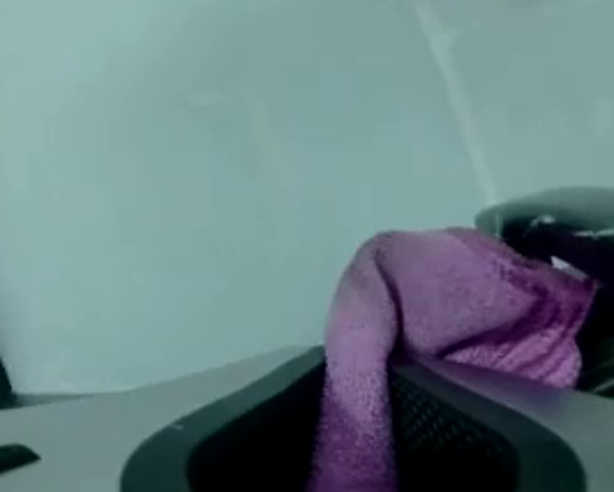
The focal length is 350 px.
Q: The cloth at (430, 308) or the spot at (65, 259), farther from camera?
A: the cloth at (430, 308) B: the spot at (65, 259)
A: B
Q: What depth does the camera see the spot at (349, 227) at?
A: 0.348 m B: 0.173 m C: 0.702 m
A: B
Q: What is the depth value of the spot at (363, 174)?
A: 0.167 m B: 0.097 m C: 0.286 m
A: A
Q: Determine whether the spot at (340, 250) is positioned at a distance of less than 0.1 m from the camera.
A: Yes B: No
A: B
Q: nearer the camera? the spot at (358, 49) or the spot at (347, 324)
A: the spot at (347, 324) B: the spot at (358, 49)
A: A
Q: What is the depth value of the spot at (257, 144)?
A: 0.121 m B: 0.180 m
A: B
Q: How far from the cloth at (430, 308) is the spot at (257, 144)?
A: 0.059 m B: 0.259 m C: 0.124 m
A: C
